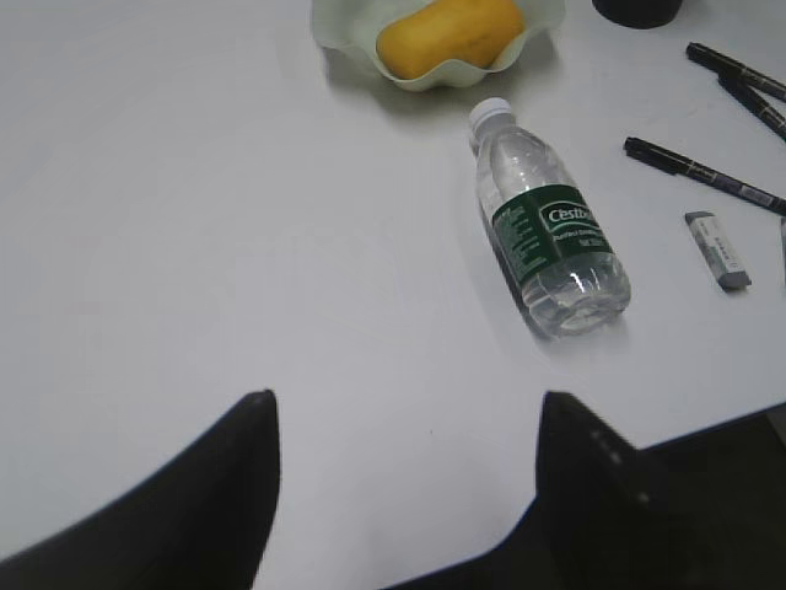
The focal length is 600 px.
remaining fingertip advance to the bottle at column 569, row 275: 8.5in
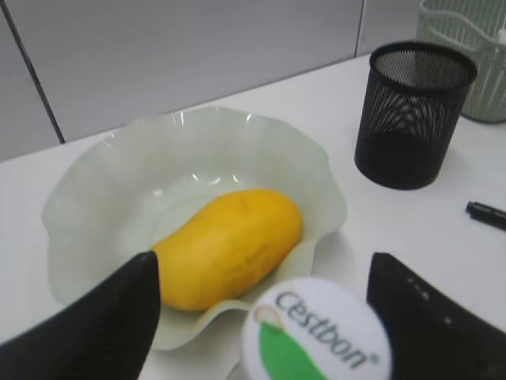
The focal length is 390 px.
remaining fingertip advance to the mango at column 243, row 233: 4.8in
